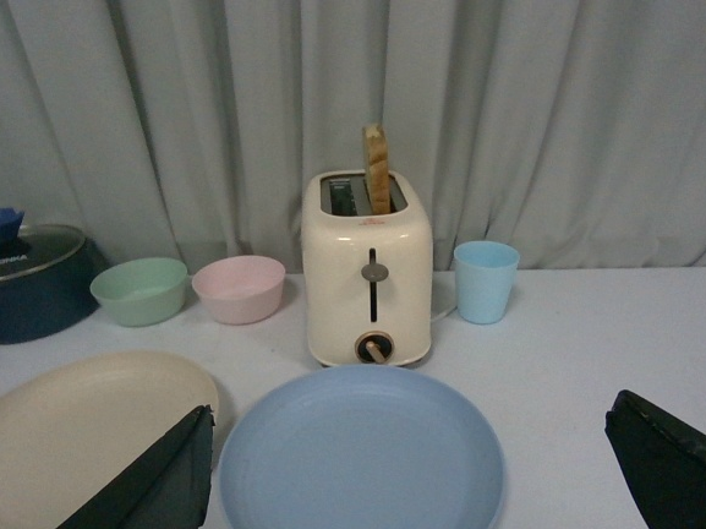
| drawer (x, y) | not found |
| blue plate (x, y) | (361,472) |
